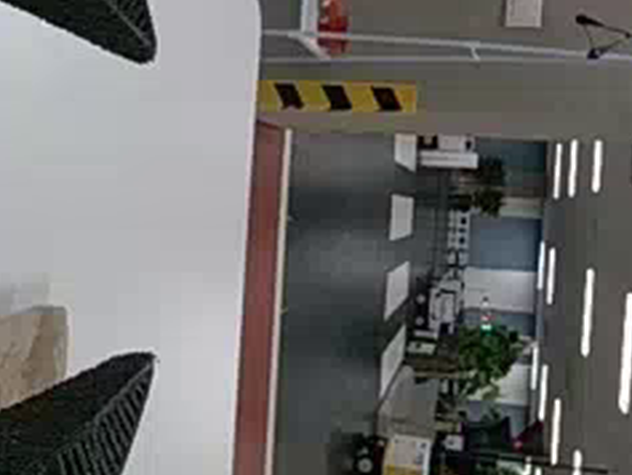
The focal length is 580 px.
Need depth of point (68,188) from the camera. Give it in meters. Reply in plain English.

I'd say 0.40 m.

What's the distance to point (444,364) from the camera position? Give it in meters. Reply in plain English.

Roughly 8.75 m from the viewpoint.

Find out if point (321,78) is farther than 1.5 m from the camera
Answer yes or no.

yes

From the camera, how far is point (492,177)? Give it in meters. Reply in plain English.

13.36 m.

I'd like to know which is nearer the camera: point (521,97) or point (404,393). Reply in plain English.

Point (521,97).

Less than 2.4 m between the lens and point (372,249)? Answer yes or no.

no

